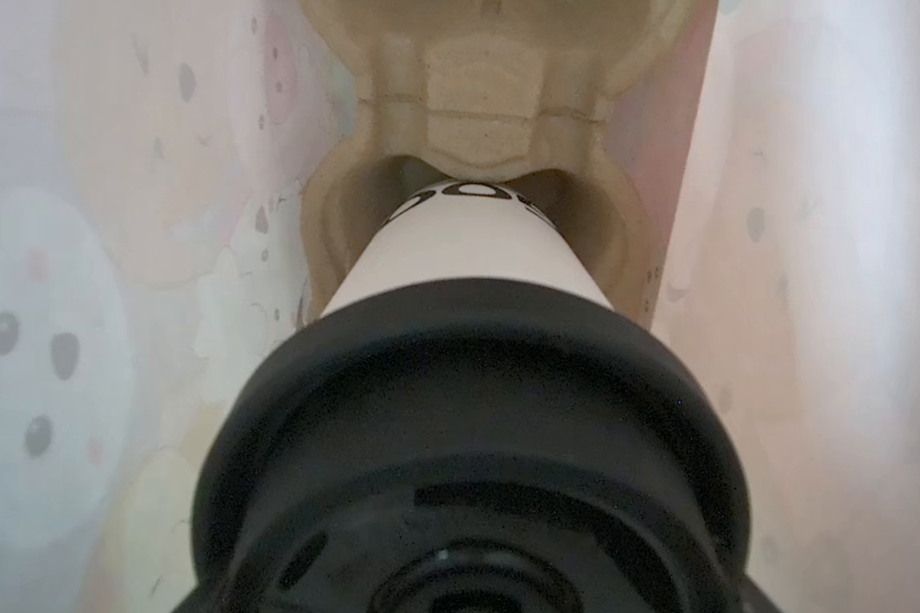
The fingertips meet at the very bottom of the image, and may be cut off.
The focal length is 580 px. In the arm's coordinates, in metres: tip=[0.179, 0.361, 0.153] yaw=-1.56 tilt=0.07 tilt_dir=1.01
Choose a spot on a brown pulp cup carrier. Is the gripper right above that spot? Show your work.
Brown pulp cup carrier: pixel (493, 74)
Where the gripper would land: (464, 569)
Offset right in the picture ≈ 0.003 m
Offset up in the picture ≈ 0.057 m
Picture right, in the arm's axes = (cos(yaw), sin(yaw)) = (cos(-1.56), sin(-1.56)) = (0.011, -1.000)
Picture up, in the arm's axes = (-sin(yaw), cos(yaw)) = (1.000, 0.011)
Move = offset right × picture right + offset up × picture up = 0.003 × (0.011, -1.000) + 0.057 × (1.000, 0.011) = (0.057, -0.002) m
Target = tip + move = (0.179, 0.361) + (0.057, -0.002) = (0.236, 0.359) m
Length of the move = √(0.057² + (-0.002)²) = 0.057 m
Lined up (within 0.02 m)? 0.057 ≥ 0.02, so no
